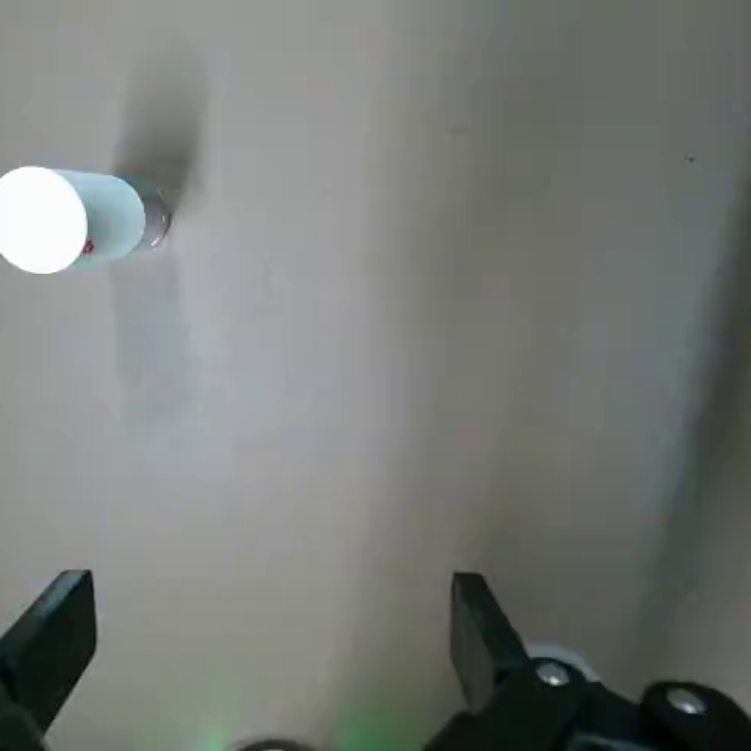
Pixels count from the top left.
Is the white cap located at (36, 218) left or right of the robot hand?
left
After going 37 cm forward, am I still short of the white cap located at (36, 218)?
no
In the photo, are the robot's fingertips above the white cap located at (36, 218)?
no
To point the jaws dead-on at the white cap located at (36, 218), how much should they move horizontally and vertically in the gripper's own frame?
15.0 cm to the left, then 12.0 cm up
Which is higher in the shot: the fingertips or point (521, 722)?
the fingertips
